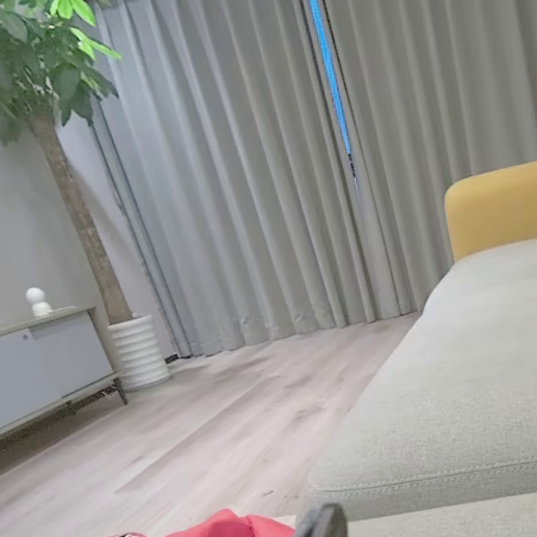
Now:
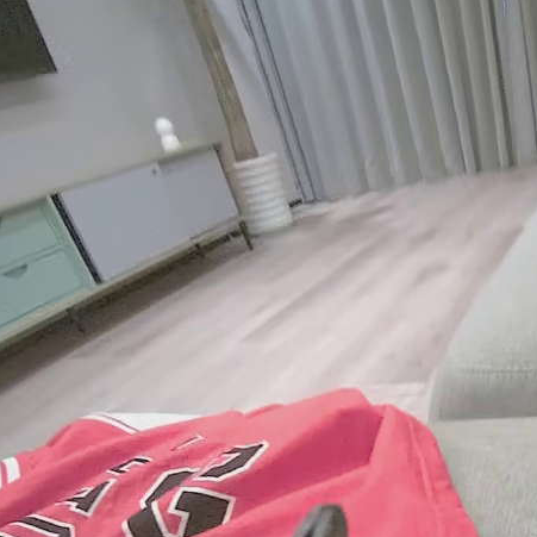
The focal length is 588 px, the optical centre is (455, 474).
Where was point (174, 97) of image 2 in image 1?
[46, 267]
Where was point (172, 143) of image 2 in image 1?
[43, 310]
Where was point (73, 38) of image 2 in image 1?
out of view
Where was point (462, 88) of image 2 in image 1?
[326, 256]
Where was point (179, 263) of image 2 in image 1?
[49, 421]
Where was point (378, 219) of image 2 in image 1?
[254, 370]
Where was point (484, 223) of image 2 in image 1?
[353, 369]
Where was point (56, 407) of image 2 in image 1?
out of view
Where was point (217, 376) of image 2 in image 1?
[91, 527]
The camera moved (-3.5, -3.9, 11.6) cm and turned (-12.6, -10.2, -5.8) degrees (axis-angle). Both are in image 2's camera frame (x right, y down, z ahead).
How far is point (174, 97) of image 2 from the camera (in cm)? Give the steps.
Match in image 1: (46, 267)
Lens distortion: too large to triangulate
Depth by eye ≈ 277.5 cm
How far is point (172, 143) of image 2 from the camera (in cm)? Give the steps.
Match in image 1: (43, 310)
Lens distortion: too large to triangulate
Depth by eye ≈ 259.9 cm
